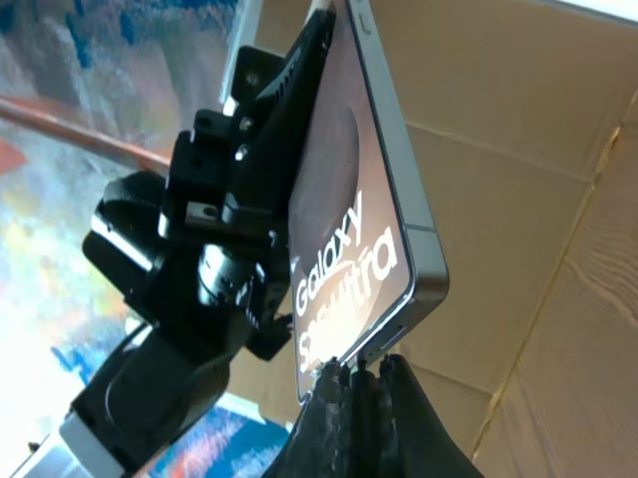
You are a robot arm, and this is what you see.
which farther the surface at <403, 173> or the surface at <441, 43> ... the surface at <441, 43>
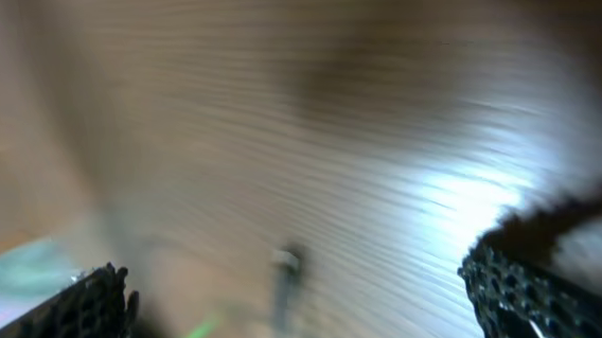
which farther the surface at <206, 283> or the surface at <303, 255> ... the surface at <206, 283>
